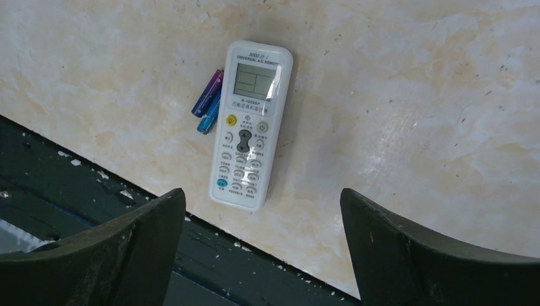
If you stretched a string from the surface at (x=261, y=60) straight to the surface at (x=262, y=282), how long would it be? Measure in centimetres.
20.5
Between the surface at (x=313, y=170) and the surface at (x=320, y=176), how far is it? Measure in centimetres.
0.8
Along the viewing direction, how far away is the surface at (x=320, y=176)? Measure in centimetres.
23.3
